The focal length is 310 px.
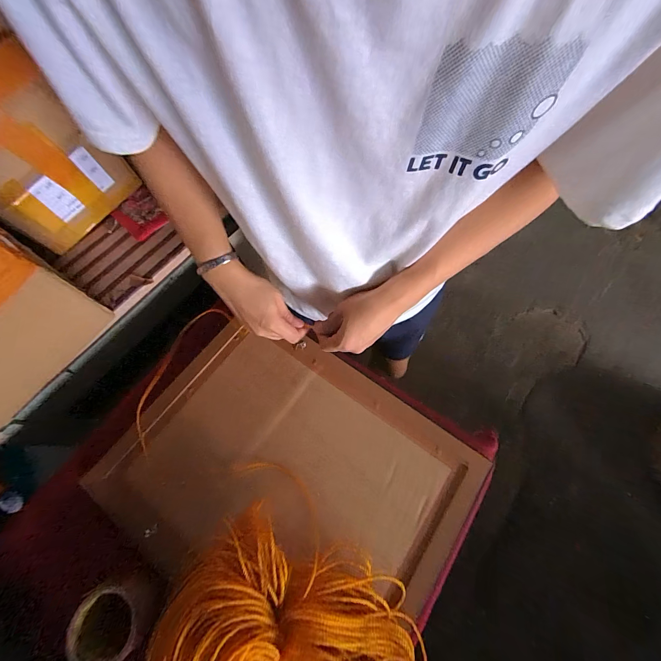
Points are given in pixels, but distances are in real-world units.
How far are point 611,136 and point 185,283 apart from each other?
0.80 meters

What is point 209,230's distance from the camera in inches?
15.11

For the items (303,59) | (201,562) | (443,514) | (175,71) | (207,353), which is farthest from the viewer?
(207,353)

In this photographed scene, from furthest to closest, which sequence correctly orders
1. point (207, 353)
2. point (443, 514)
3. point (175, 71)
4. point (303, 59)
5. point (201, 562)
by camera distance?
point (207, 353), point (443, 514), point (201, 562), point (175, 71), point (303, 59)

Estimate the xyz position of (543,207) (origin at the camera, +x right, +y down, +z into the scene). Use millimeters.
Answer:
(236, -136, 339)

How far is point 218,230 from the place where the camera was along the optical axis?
1.288 feet

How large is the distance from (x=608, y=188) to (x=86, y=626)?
764 millimetres

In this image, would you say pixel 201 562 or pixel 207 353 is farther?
pixel 207 353

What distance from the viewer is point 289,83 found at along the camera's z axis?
196mm

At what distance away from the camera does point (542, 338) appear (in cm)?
136.2

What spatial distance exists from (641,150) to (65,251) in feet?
3.01

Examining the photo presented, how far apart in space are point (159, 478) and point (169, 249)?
454 millimetres

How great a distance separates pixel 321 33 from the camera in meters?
0.17

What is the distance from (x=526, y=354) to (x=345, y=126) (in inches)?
58.05

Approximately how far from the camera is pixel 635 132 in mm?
217

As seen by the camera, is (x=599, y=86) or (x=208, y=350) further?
(x=208, y=350)

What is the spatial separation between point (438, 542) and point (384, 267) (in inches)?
16.20

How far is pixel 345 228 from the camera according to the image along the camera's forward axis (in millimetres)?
321

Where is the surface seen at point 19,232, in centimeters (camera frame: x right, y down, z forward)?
(-60.7, -19.2, 59.9)

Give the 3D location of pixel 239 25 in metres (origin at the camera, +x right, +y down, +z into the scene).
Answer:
(-0.051, -0.169, 0.170)

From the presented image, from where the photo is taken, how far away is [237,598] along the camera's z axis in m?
0.38

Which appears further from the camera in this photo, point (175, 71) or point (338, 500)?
point (338, 500)

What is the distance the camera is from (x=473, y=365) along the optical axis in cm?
134.8
